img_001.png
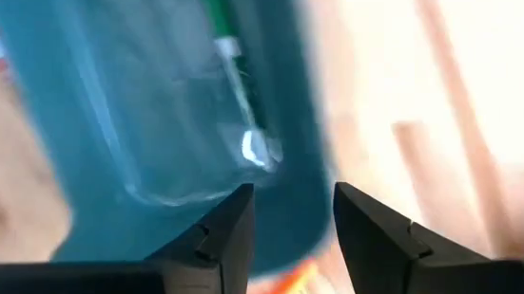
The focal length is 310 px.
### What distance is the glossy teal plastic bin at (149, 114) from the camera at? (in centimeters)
21

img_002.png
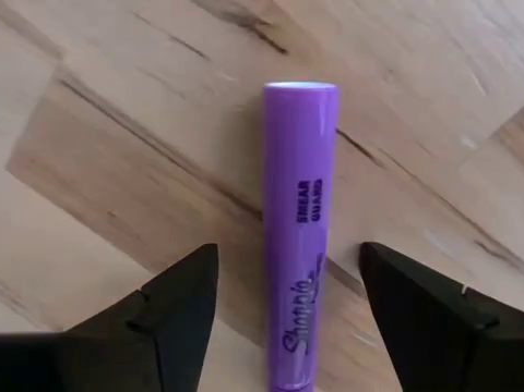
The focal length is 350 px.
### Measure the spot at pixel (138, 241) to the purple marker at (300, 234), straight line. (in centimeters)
6

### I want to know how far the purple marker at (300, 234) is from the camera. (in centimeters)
9

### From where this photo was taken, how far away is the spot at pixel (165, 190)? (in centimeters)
11

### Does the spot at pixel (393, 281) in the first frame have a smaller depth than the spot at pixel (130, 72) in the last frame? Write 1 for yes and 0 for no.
1

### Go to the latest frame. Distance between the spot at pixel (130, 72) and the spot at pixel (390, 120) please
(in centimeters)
7

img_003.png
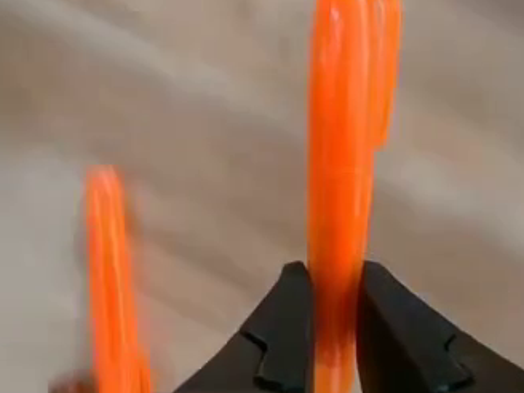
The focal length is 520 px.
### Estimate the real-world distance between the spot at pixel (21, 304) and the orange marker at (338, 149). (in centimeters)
12

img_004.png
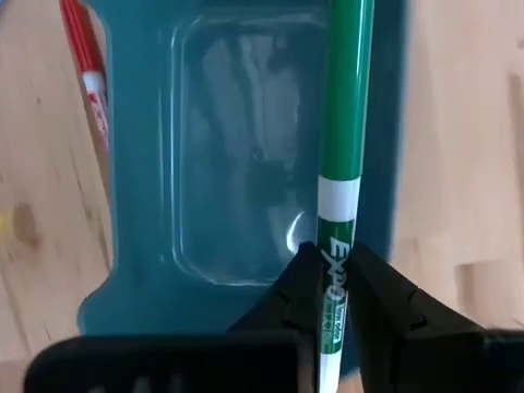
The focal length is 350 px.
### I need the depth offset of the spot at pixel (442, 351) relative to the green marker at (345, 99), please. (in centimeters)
-4

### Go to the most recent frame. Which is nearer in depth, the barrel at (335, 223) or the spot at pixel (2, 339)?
barrel at (335, 223)

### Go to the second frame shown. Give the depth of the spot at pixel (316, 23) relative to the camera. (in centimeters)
9

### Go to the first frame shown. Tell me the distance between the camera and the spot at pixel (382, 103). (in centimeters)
21

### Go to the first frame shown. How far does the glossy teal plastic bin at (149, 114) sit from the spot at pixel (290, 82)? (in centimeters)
10

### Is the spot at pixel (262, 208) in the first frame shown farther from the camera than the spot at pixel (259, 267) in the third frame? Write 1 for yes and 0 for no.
1

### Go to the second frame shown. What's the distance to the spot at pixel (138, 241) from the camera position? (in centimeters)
12

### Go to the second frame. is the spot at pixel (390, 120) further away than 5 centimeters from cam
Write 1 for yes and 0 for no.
1

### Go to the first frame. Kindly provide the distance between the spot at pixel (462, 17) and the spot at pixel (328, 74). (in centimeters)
9

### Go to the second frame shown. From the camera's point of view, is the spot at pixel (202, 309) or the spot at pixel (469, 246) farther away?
spot at pixel (469, 246)

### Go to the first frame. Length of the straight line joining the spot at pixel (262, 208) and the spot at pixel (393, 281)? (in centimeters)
14

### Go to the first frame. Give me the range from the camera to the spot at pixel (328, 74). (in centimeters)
20

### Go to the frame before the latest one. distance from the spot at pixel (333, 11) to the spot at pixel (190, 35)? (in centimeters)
9

